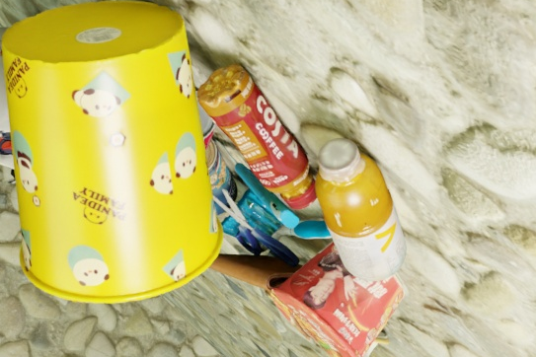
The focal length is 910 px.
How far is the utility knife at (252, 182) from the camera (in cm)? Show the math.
Opposite edges: (217, 142), (297, 224)
Real size across the view ~ 13.7 cm
Apparent size = sqrt((297 - 217)**2 + (224 - 142)**2) = 115 px
Distance = focal length * real size / apparent size = 910 * 13.7 / 115 = 108.4 cm
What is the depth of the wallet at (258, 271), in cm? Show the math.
Opposite edges: (218, 255), (287, 278)
Real size across the view ~ 9.8 cm
Apparent size = sqrt((287 - 218)**2 + (278 - 255)**2) = 73 px
Distance = focal length * real size / apparent size = 910 * 9.8 / 73 = 122.2 cm
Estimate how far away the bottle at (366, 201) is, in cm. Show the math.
Opposite edges: (336, 138), (380, 280)
Real size across the view ~ 14.3 cm
Apparent size = sqrt((380 - 336)**2 + (280 - 138)**2) = 149 px
Distance = focal length * real size / apparent size = 910 * 14.3 / 149 = 87.3 cm
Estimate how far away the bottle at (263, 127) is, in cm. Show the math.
Opposite edges: (212, 73), (309, 206)
Real size across the view ~ 17.2 cm
Apparent size = sqrt((309 - 212)**2 + (206 - 73)**2) = 165 px
Distance = focal length * real size / apparent size = 910 * 17.2 / 165 = 94.9 cm
